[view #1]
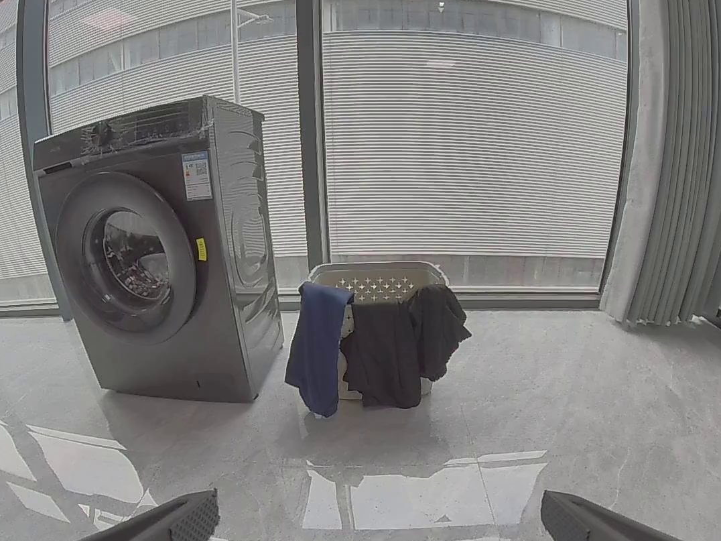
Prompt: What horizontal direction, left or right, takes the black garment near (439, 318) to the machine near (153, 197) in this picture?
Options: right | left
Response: left

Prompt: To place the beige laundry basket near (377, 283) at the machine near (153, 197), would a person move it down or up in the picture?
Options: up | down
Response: up

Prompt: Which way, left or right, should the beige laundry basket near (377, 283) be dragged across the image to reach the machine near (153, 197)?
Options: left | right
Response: left

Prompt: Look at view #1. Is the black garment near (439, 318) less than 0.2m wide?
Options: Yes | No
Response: Yes

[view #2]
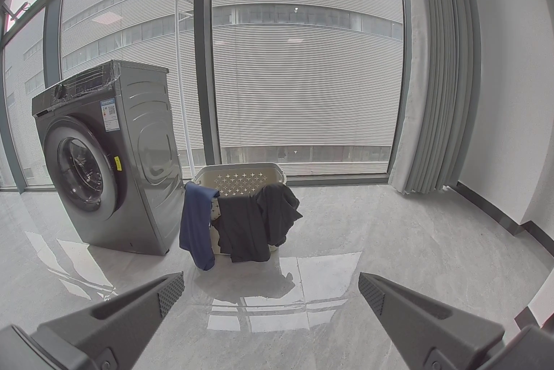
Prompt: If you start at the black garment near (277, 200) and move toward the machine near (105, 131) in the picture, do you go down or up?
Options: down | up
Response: up

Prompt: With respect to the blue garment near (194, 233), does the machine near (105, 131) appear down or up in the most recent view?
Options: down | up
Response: up

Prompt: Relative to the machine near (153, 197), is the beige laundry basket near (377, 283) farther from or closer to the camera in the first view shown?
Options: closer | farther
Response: farther

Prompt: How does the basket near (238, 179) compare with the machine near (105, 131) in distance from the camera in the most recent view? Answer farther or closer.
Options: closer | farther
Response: farther

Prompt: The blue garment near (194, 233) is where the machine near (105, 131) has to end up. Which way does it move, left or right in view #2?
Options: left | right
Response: right

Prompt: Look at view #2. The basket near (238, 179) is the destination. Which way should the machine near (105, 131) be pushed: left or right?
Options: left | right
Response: right

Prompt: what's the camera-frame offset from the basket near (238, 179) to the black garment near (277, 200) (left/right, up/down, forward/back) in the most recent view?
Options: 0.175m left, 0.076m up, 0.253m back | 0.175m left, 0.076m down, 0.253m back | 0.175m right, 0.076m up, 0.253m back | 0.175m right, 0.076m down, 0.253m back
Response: 0.175m right, 0.076m down, 0.253m back

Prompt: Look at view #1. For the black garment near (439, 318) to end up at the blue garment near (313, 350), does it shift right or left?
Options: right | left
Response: left

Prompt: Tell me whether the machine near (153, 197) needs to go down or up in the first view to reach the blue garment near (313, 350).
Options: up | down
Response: down

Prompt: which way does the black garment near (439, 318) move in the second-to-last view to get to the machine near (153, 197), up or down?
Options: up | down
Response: up

